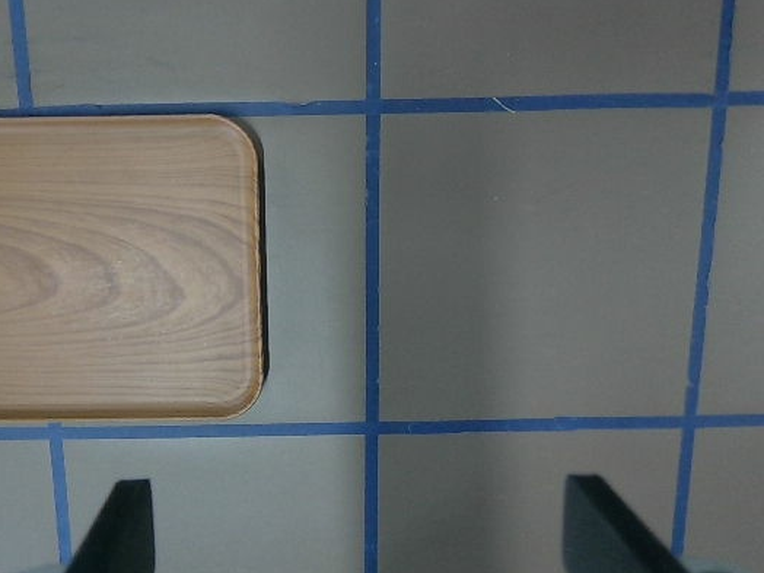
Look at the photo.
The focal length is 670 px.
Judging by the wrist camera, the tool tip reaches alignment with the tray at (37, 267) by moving up.
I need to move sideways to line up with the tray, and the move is 20.6 cm to the left.
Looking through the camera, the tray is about 49.2 cm away.
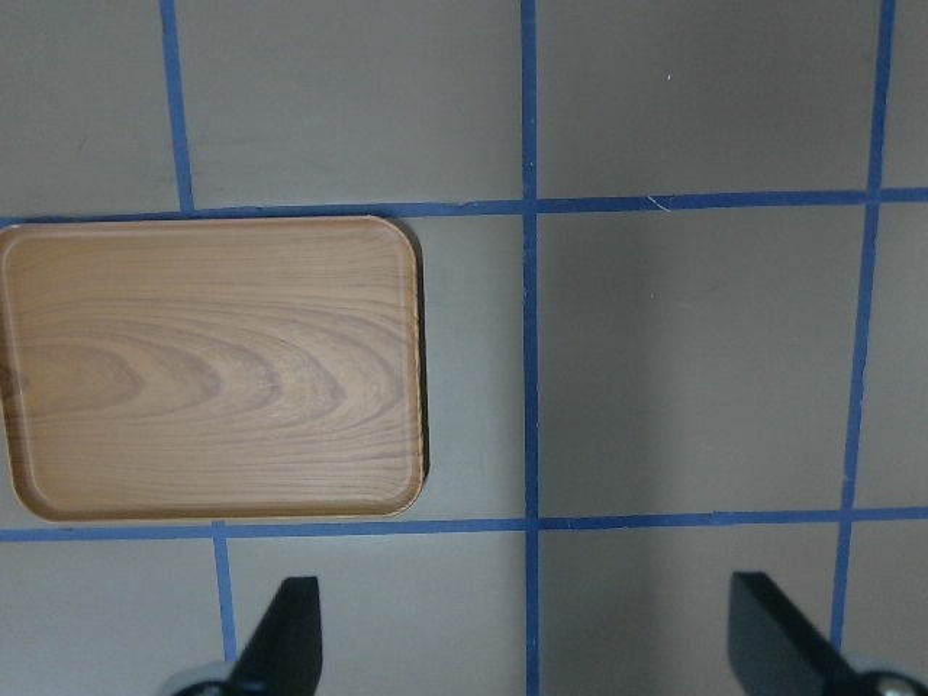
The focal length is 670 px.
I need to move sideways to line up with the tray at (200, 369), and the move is 21.0 cm to the left.
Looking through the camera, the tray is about 49.6 cm away.
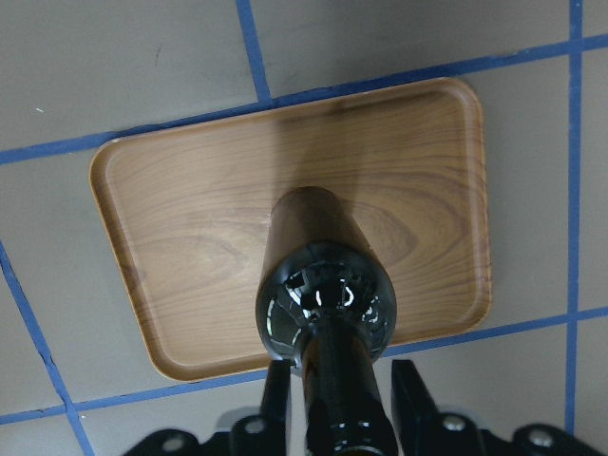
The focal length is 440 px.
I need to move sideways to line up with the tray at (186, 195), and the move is 11.0 cm to the left.
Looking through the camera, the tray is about 35.8 cm away.
